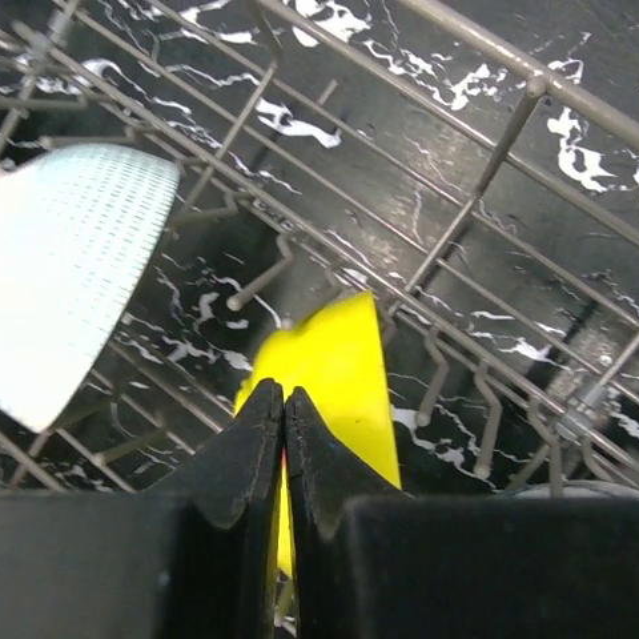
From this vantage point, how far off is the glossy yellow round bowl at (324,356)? 17.5 cm
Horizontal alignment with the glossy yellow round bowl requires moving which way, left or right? right
